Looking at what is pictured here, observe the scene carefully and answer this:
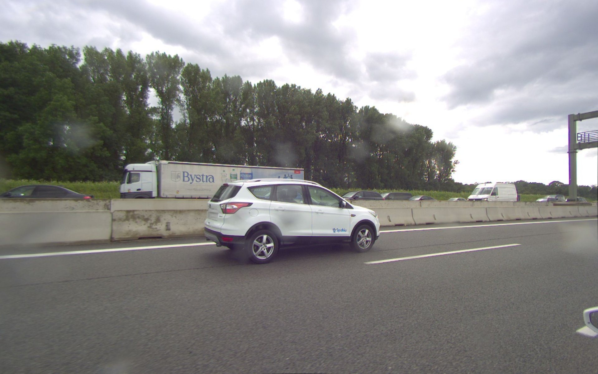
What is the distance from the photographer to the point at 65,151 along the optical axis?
5314 cm

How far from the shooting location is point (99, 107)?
198 feet

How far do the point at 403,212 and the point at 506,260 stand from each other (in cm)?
728

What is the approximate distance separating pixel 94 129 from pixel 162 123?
65.1ft

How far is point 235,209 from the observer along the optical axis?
5.94m

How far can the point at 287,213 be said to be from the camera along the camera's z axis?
6512mm

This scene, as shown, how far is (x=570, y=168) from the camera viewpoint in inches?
1090

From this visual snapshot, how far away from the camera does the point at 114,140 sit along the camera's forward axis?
65551 millimetres

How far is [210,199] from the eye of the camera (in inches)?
223

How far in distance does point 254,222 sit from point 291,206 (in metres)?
0.99

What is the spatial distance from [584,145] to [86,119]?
6950cm

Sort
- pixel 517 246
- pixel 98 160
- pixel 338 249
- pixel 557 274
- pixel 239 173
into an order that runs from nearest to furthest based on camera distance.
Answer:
pixel 557 274, pixel 338 249, pixel 517 246, pixel 239 173, pixel 98 160

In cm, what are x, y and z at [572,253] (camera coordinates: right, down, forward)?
(684, 157, 774)

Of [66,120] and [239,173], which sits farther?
[66,120]

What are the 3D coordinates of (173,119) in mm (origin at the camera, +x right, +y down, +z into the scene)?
(-31156, -16375, 74976)

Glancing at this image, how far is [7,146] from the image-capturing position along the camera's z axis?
5459 centimetres

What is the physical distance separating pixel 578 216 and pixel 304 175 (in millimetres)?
21923

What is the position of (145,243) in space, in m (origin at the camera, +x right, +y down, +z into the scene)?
(-2.59, 0.87, 5.11)

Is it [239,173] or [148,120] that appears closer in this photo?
[239,173]

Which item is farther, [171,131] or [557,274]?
[171,131]

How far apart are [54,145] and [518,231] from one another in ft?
236

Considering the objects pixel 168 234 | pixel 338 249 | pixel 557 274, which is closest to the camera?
pixel 168 234

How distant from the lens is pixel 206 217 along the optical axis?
5632mm
